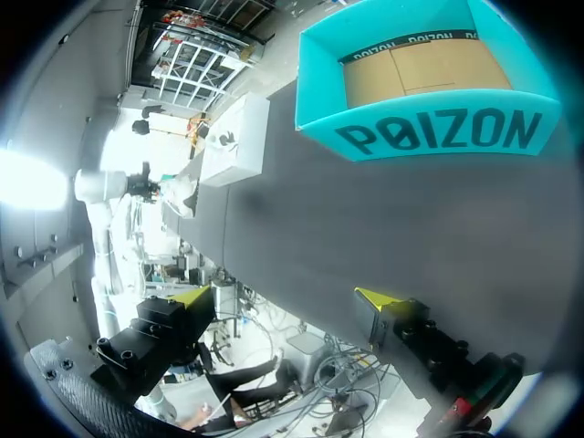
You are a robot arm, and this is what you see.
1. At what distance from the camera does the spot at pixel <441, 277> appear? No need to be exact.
220mm
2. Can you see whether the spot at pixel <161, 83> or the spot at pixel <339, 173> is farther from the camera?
the spot at pixel <161, 83>
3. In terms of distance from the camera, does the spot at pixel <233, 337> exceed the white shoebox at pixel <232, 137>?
yes
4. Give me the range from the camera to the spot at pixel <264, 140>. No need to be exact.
609mm
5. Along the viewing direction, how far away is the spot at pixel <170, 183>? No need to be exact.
495mm
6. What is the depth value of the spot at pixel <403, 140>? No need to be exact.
226mm
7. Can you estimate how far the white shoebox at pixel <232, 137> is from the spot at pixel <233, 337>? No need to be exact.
2662mm
